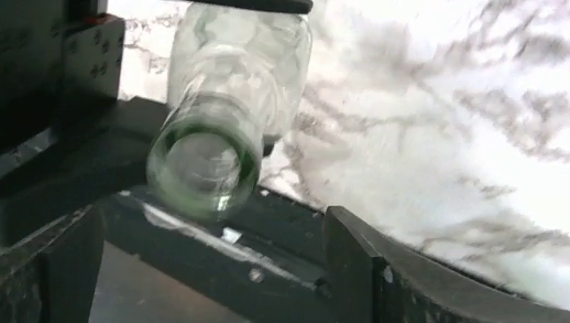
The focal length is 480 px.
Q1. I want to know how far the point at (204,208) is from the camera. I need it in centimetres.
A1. About 13.1 cm

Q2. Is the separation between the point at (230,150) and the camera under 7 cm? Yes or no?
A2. No

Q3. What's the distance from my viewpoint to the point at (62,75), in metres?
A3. About 0.170 m

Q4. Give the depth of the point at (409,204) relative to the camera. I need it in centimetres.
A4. About 36.0 cm

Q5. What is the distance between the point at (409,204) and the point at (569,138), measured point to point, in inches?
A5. About 4.2 in

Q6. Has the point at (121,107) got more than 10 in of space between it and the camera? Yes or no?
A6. No

